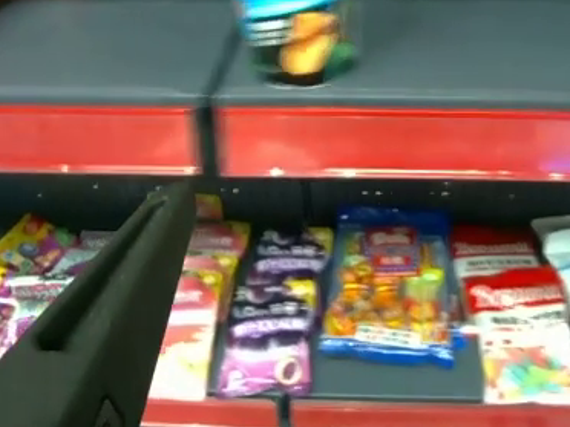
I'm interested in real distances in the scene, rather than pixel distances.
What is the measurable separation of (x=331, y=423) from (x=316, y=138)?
0.411 meters

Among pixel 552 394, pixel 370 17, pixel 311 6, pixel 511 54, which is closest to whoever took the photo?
pixel 311 6

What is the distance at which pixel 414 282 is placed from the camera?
0.631m

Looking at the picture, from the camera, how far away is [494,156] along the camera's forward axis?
0.272 m

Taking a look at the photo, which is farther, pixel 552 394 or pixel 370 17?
pixel 552 394

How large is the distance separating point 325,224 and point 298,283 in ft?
0.385

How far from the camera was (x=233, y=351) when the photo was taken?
2.019 feet

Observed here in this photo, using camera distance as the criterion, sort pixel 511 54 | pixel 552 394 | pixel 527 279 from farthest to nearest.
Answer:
pixel 527 279 → pixel 552 394 → pixel 511 54

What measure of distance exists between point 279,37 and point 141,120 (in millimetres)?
95

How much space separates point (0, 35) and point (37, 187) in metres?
0.498

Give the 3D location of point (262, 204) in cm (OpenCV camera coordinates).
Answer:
(-3.1, -1.3, 76.3)

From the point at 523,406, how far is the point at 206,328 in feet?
1.265

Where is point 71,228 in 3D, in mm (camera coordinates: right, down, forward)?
(-338, 25, 857)

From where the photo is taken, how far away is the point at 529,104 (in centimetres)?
26.5

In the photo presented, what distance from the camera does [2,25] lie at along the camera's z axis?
40.0 cm

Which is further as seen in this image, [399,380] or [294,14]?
[399,380]

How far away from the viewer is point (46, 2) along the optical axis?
16.64 inches

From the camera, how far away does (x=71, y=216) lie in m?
0.866

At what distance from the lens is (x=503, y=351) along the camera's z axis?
562 millimetres

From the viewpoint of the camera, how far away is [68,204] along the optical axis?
851mm

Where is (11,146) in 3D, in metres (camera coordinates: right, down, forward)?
(-0.164, -0.041, 0.330)

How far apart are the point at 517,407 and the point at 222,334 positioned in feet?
1.186

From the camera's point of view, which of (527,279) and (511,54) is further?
(527,279)
